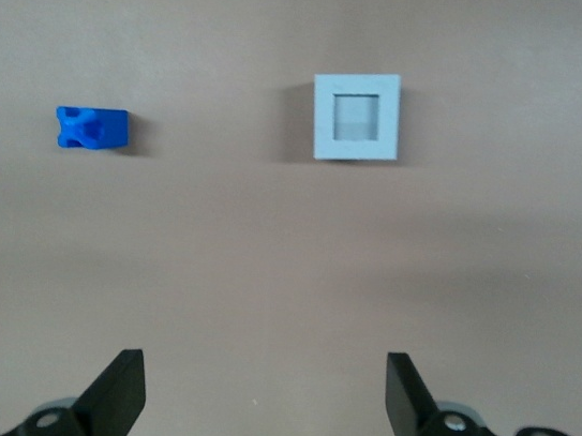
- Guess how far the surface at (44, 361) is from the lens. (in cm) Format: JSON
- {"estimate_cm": 61.3}
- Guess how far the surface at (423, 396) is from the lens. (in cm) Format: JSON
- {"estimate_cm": 11.2}
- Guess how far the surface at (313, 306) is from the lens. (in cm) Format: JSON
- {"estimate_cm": 58.0}
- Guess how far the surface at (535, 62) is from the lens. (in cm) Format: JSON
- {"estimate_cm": 50.2}
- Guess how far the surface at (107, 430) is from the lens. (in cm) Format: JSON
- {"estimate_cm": 11.6}
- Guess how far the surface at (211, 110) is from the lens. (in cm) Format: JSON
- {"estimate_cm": 52.9}
